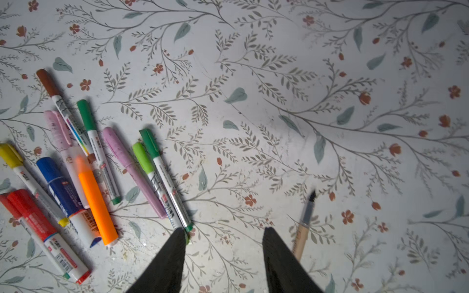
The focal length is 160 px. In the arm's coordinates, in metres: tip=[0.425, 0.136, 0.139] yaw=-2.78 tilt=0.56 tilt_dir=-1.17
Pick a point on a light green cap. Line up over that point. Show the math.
Light green cap: pixel (139, 150)
Where the gripper would land: (226, 192)
Offset right in the image ≈ -0.115 m
Offset up in the image ≈ 0.054 m
Image right, in the arm's axes = (cos(yaw), sin(yaw)) = (cos(-2.78), sin(-2.78)) = (-0.935, -0.354)
Image up, in the arm's axes = (-sin(yaw), cos(yaw)) = (0.354, -0.935)
Move = offset right * image right + offset up * image up = -0.115 * (-0.935, -0.354) + 0.054 * (0.354, -0.935) = (0.127, -0.010) m
New position = tip + move = (0.425, 0.136) + (0.127, -0.010) = (0.552, 0.126) m
Length of the move = sqrt(0.127^2 + (-0.010)^2) = 0.127 m
Lined up already (within 0.02 m)? 0.127 >= 0.02, so no
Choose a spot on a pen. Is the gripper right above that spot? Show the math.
Pen: pixel (83, 106)
Where the gripper would land: (226, 192)
Offset right in the image ≈ -0.194 m
Offset up in the image ≈ 0.110 m
Image right, in the arm's axes = (cos(yaw), sin(yaw)) = (cos(-2.78), sin(-2.78)) = (-0.935, -0.354)
Image up, in the arm's axes = (-sin(yaw), cos(yaw)) = (0.354, -0.935)
Move = offset right * image right + offset up * image up = -0.194 * (-0.935, -0.354) + 0.110 * (0.354, -0.935) = (0.220, -0.034) m
New position = tip + move = (0.425, 0.136) + (0.220, -0.034) = (0.645, 0.102) m
Length of the move = sqrt(0.220^2 + (-0.034)^2) = 0.223 m
Lined up (within 0.02 m)? 0.223 >= 0.02, so no
